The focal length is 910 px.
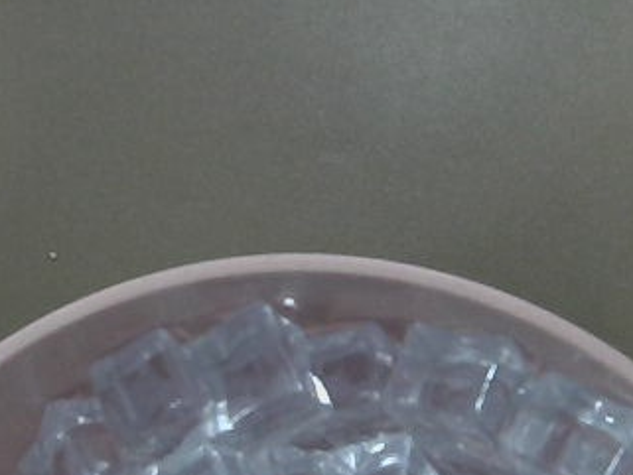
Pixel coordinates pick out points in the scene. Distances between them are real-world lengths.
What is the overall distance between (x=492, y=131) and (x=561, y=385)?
0.114 metres

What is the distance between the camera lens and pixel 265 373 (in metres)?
0.191

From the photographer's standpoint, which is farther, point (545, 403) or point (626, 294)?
point (626, 294)

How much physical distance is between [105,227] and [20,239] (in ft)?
0.085

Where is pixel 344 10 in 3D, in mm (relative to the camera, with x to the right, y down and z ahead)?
(8, -69, 280)

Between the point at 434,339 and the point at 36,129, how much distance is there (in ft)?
0.491

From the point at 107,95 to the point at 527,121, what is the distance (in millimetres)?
126

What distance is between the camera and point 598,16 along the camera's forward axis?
28.2 centimetres

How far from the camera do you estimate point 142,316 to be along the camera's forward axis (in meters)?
0.177

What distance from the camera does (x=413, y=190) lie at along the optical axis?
0.272 meters

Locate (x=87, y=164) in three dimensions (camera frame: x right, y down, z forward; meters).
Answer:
(-0.069, -0.022, 0.271)

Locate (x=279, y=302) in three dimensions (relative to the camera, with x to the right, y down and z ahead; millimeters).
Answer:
(-8, 13, 183)

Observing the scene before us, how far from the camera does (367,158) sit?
0.273 m

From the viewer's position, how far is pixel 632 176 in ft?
0.901

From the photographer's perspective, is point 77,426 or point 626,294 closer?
point 77,426

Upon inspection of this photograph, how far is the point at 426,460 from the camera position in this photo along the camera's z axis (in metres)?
0.195

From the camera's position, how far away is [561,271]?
10.63 inches

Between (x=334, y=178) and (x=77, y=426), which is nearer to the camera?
(x=77, y=426)

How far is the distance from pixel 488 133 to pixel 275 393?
12.0 centimetres

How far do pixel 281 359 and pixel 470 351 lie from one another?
0.038 metres

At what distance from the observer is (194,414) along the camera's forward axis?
19.4 centimetres
